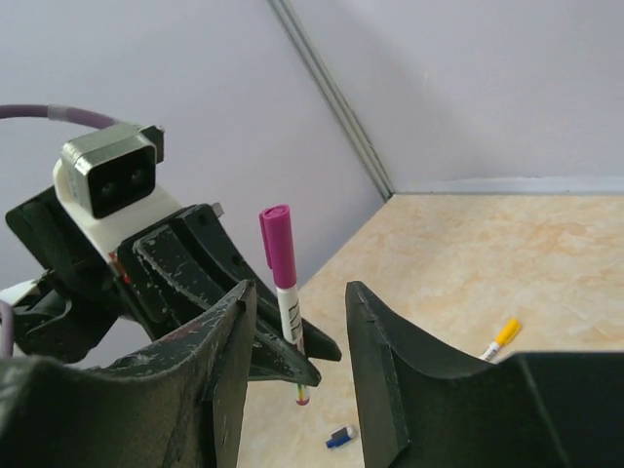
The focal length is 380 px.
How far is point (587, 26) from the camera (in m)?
0.489
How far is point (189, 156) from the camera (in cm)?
78.4
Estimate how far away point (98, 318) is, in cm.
30.3
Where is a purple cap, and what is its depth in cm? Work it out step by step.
Position in the image: (276, 226)
Opposite edges: (265, 248), (292, 245)
Size in pixels = √((292 - 265)² + (248 - 245)²) = 27 px
Real size ≈ 1.2 cm
Depth = focal length · real size / size in pixels = 380 · 1.2 / 27 = 16.9 cm
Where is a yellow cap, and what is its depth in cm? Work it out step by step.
Position in the image: (512, 327)
Opposite edges: (498, 344), (518, 321)
Size in pixels = √((518 - 498)² + (344 - 321)²) = 30 px
Real size ≈ 4.0 cm
Depth = focal length · real size / size in pixels = 380 · 4.0 / 30 = 50.7 cm
